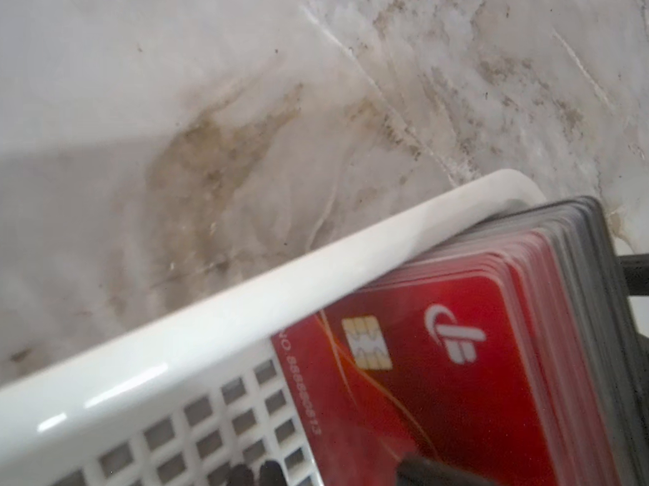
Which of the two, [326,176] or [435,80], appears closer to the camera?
[326,176]

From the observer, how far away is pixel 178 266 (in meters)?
0.092

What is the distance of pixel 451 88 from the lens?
16.9 centimetres

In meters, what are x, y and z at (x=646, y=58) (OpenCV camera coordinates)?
(0.200, -0.110, 0.307)

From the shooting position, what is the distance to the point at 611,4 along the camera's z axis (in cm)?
28.2

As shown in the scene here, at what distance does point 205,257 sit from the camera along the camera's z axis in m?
0.097

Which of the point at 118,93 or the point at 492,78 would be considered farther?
the point at 492,78

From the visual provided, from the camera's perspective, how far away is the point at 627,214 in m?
0.261

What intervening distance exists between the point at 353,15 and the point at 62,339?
123 mm

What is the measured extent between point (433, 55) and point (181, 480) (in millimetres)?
154

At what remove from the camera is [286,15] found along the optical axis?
0.399 feet

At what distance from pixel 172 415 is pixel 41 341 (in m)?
0.030

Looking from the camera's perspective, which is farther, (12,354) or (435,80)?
(435,80)

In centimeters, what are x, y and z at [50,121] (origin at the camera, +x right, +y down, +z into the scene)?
(-5.6, -2.3, 7.8)

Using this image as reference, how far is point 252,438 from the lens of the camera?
0.097 metres

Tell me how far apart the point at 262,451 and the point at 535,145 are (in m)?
0.173

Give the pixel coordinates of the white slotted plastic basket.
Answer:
[53,397]

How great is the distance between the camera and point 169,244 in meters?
0.091
